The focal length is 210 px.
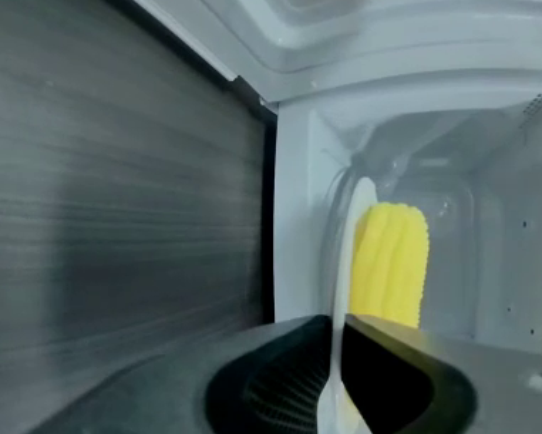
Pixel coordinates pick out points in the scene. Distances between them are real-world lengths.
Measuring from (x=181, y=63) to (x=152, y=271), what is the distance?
10.9cm

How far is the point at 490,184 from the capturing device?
0.614ft

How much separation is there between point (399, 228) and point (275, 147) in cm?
11.6

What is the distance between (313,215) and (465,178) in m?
0.30

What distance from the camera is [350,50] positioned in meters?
0.09

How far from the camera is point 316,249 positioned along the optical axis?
0.476ft

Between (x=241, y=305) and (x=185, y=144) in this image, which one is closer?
(x=185, y=144)

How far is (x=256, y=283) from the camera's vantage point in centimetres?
15.9

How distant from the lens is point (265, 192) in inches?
6.69

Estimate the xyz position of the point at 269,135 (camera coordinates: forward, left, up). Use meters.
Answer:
(0.171, 0.003, 0.065)

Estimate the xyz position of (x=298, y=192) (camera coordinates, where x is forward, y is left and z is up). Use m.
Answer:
(0.145, -0.018, 0.016)

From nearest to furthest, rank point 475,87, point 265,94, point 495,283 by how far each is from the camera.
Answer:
point 475,87, point 265,94, point 495,283

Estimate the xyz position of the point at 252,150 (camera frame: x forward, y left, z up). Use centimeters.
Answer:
(15.8, 1.5, 4.9)

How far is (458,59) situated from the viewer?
6.9cm

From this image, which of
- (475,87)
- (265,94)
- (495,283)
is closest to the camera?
(475,87)

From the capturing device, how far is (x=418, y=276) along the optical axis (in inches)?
4.31

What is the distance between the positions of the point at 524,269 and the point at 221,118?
1.042ft

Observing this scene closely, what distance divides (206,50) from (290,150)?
0.266 feet

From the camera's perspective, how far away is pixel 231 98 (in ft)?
0.45

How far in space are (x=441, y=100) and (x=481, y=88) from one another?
0.03m

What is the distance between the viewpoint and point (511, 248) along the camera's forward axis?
5.75 inches

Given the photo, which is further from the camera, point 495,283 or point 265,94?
point 495,283
